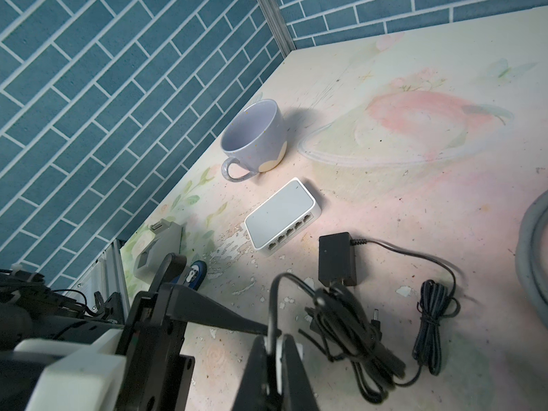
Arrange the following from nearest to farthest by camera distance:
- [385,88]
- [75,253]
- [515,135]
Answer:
[515,135] → [385,88] → [75,253]

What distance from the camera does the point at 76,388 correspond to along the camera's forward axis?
0.242 feet

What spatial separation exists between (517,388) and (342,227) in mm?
182

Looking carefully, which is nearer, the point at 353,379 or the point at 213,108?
the point at 353,379

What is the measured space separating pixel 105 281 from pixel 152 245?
22.1 centimetres

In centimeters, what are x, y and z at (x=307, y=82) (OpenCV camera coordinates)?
(7.7, -26.2, 54.4)

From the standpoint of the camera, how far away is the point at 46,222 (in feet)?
1.77

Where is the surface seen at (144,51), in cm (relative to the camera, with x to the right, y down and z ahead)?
(-30.2, -33.4, 55.0)

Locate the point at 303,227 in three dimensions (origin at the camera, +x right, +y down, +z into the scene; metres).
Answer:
(0.041, 0.030, 0.319)

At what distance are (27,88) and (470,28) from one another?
31.14 inches

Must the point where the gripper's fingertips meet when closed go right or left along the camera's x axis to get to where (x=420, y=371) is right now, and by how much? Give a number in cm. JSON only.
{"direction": "right", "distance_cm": 12.0}

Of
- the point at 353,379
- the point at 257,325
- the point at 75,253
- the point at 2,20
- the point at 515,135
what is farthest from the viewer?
the point at 75,253

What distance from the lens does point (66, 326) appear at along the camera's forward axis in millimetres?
164

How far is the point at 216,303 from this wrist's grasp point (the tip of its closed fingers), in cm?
7.9

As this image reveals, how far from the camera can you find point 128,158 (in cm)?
59.8

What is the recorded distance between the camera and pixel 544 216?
18.9 centimetres

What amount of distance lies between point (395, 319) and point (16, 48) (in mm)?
735

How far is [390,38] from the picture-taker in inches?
18.43

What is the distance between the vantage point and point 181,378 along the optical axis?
172 mm

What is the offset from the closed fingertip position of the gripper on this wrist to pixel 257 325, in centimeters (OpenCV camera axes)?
(-1.0, 2.4, 6.7)

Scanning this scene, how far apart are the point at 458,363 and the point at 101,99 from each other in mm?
726

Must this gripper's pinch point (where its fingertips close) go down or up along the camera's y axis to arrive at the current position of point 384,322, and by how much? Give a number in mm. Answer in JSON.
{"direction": "down", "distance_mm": 48}

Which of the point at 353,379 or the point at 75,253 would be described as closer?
the point at 353,379

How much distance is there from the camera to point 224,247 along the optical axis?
1.266 feet

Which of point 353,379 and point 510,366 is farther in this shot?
point 353,379

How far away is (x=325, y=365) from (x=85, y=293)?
0.63m

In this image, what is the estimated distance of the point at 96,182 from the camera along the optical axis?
574 millimetres
